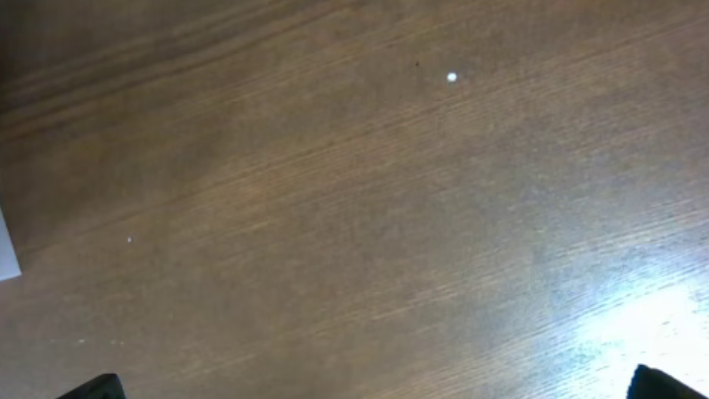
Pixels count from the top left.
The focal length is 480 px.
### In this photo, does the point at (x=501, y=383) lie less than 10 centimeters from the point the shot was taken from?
No

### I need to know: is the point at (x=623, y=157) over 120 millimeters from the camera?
Yes

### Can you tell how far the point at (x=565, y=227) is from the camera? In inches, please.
Approximately 11.4 inches.

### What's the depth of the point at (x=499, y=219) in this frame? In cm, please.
It's about 29.1 centimeters away.

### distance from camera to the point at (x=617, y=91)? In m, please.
0.289 meters.

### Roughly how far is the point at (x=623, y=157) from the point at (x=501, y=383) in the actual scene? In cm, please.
~15.5 centimeters

